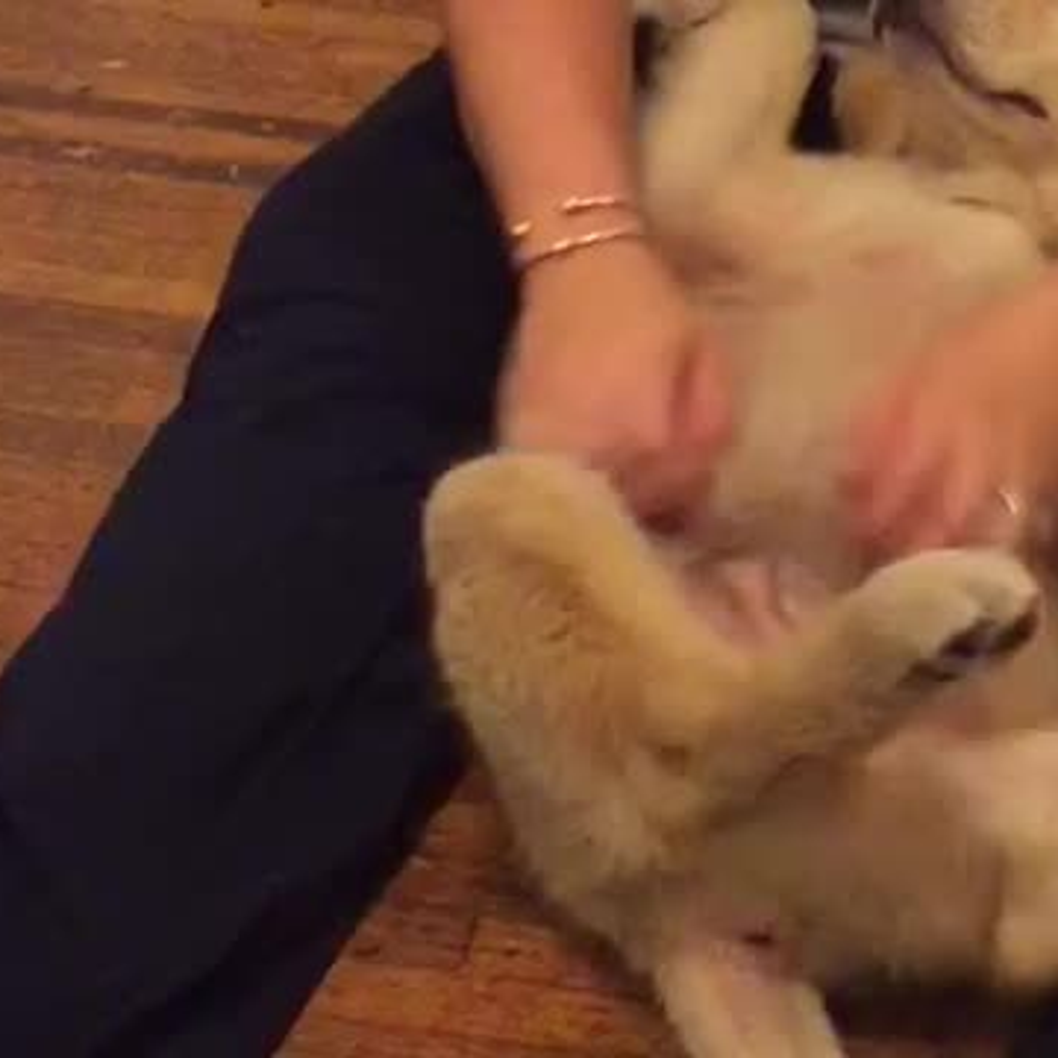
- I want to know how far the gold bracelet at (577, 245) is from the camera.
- The gold bracelet at (577, 245) lies at roughly 7.4 ft from the camera.
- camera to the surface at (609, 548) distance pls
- Measured from the camera, the surface at (609, 548) is 7.0 ft away.
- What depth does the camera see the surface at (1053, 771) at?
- The surface at (1053, 771) lies at roughly 7.3 ft from the camera.
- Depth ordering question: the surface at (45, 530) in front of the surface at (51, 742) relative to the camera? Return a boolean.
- false
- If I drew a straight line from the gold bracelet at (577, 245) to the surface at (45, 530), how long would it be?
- The real-world distance between the gold bracelet at (577, 245) and the surface at (45, 530) is approximately 1.5 ft.
